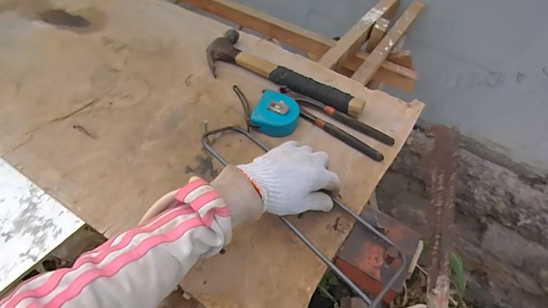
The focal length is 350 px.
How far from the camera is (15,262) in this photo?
18.08 inches

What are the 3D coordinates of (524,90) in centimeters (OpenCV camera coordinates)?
(81.4, -20.6, 110.2)

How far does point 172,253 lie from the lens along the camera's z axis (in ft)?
1.13

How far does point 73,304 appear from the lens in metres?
0.30

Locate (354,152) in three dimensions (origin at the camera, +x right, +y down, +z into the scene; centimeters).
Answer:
(13.7, -0.2, 58.8)

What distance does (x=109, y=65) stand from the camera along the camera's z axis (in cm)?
68.8

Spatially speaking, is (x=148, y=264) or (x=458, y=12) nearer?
(x=148, y=264)

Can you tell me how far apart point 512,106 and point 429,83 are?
0.28 meters

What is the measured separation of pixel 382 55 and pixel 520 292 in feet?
4.68

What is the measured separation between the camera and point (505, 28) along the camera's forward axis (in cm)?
105.7

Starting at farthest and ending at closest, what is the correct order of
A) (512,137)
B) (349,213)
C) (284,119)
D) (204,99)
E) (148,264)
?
1. (512,137)
2. (204,99)
3. (284,119)
4. (349,213)
5. (148,264)

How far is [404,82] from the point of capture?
954 mm

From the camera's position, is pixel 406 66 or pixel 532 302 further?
pixel 532 302

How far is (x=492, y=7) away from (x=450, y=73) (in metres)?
0.23

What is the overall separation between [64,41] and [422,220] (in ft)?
5.01

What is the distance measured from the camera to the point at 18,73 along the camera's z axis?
2.150ft

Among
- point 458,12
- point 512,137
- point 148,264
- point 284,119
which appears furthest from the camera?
point 512,137

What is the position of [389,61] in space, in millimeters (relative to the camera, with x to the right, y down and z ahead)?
(330, -266, 980)

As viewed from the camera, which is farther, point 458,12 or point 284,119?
point 458,12

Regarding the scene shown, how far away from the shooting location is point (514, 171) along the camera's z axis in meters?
1.32

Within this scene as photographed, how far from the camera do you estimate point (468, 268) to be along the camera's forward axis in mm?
1625

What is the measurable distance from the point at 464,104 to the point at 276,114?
95.3 centimetres

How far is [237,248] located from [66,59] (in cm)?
51.7
